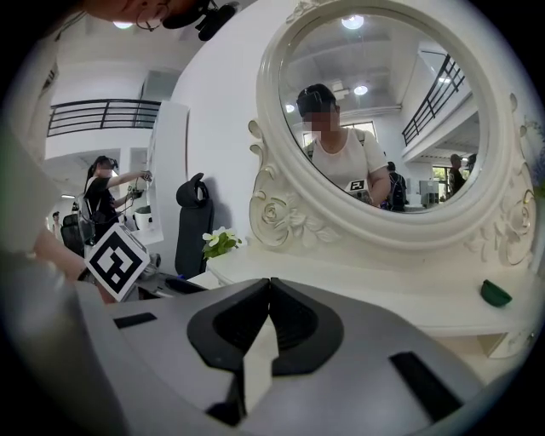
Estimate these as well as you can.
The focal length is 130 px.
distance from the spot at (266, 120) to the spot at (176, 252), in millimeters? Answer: About 930 mm.
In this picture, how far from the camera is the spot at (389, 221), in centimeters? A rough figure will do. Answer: About 15 cm.
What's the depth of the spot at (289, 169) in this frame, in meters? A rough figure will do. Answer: About 0.24 m.
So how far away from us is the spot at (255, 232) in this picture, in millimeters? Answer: About 326 mm.
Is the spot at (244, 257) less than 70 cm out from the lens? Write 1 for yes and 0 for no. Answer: 1
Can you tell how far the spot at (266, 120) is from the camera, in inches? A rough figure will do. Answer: About 10 in.
